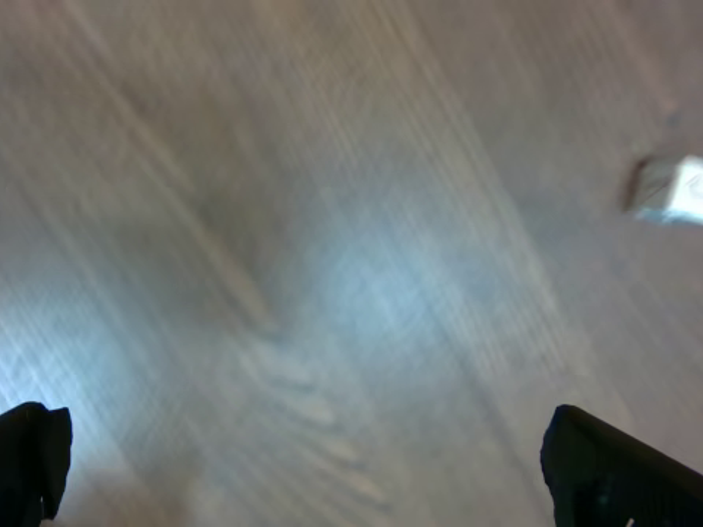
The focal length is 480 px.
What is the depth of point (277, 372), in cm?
29.0
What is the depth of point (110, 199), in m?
0.27
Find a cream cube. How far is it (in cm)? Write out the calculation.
Pixel: (683, 188)
Opposite edges: (673, 221), (688, 157)
Apparent span = √((688 - 673)² + (221 - 157)²) = 66 px
True span ≈ 3.7 cm
Distance = focal length · true span / apparent span = 480 · 3.7 / 66 = 26.9 cm
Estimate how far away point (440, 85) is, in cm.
28.3
